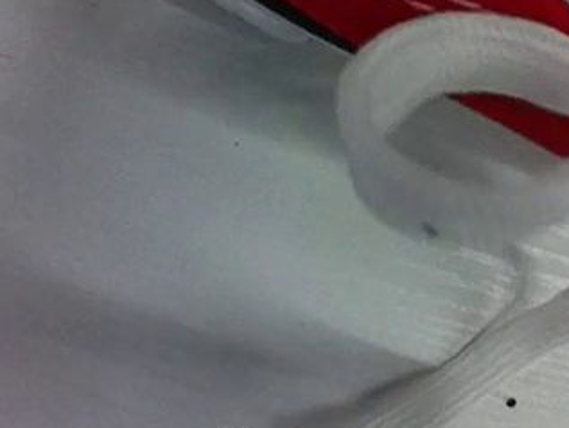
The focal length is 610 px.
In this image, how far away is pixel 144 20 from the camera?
0.343ft

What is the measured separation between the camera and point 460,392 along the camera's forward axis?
4.58 inches

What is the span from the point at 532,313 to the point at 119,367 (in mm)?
84

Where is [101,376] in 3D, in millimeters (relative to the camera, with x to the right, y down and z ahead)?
(-40, 35, 125)

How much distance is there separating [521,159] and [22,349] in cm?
11.0

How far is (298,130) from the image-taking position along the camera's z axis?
106 millimetres

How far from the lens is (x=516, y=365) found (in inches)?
4.47

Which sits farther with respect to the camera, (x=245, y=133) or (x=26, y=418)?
(x=26, y=418)

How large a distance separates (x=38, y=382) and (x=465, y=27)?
117 mm

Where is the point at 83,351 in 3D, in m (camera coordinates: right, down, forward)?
(-0.043, 0.029, 0.124)

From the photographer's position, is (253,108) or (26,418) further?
(26,418)

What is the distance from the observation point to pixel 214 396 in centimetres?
12.3

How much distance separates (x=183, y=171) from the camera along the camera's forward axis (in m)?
0.11

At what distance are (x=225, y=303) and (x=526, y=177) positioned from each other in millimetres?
61

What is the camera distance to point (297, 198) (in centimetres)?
11.0

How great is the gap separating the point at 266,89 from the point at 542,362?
7.6 cm

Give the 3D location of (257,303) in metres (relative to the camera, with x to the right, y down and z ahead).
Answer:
(-0.005, 0.017, 0.116)

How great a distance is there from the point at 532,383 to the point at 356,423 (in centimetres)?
3.7

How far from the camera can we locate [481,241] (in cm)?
10.8

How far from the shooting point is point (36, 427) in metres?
0.13
